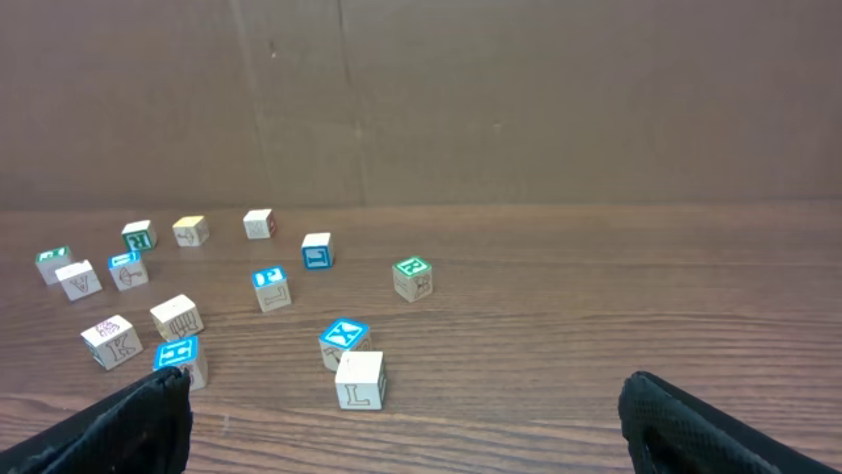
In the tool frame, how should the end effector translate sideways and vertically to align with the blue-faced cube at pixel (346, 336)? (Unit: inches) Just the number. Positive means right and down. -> (-2.2, 5.5)
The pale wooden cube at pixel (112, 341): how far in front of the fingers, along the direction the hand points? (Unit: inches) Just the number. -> 8.4
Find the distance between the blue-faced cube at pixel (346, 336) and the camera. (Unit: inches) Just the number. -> 13.1
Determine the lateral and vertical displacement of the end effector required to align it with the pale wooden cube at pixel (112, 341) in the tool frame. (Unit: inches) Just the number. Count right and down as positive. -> (-10.2, 6.3)
